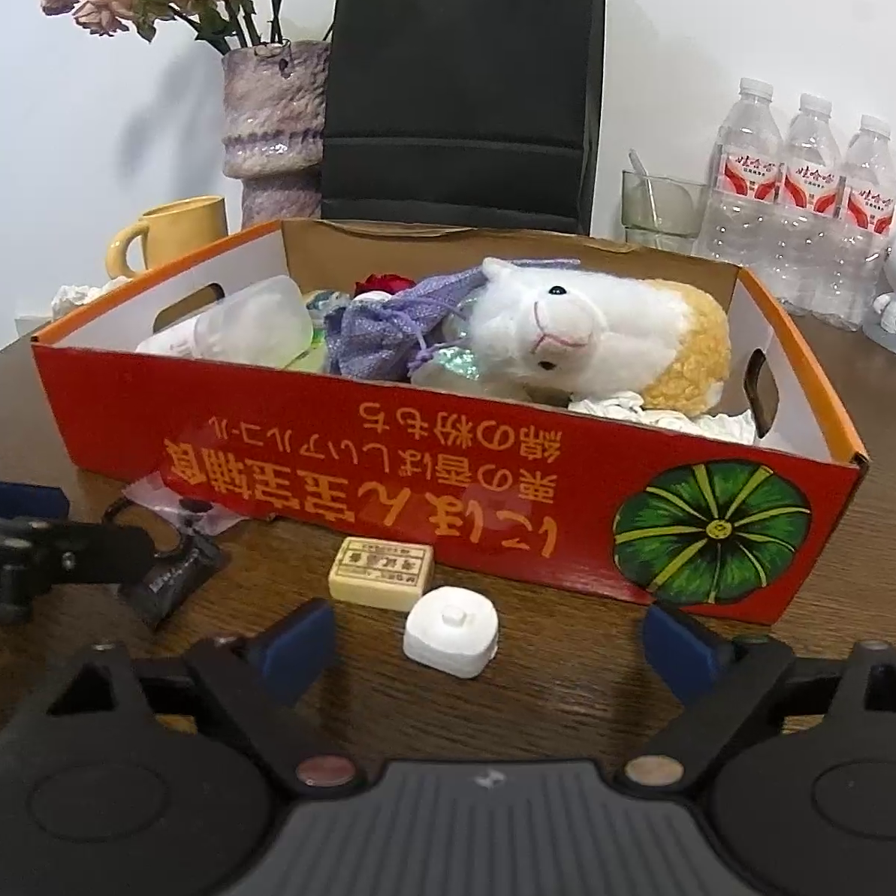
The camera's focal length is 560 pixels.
I want the one farther from the camera, the white lid near (752, 87) or the plush toy.
Answer:
white lid
Not the length, the width: how wide is the plush toy, in millimetres? Leave out the unit.
Answer:
50
In the actual world, the white bottle near (259, 324) is how far from the white lid near (752, 87), in millimetres? Leave out the unit.
Answer:
480
